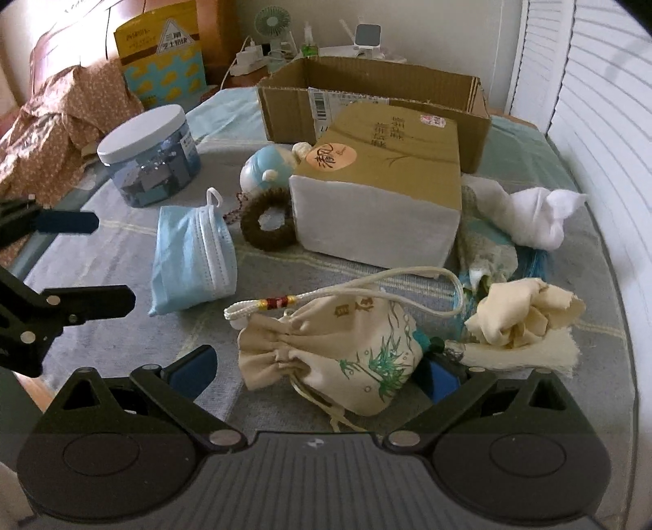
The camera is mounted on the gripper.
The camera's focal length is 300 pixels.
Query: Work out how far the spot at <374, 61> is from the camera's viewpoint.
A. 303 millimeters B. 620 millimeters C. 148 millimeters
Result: A. 303 millimeters
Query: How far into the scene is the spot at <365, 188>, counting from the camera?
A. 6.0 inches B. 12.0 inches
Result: A. 6.0 inches
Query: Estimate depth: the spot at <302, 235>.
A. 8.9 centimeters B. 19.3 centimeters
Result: B. 19.3 centimeters
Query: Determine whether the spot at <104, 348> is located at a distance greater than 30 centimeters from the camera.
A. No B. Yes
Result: A. No
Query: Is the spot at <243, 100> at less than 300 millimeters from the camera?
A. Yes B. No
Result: B. No
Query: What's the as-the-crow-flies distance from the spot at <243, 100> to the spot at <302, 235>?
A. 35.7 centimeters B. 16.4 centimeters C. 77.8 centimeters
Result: A. 35.7 centimeters
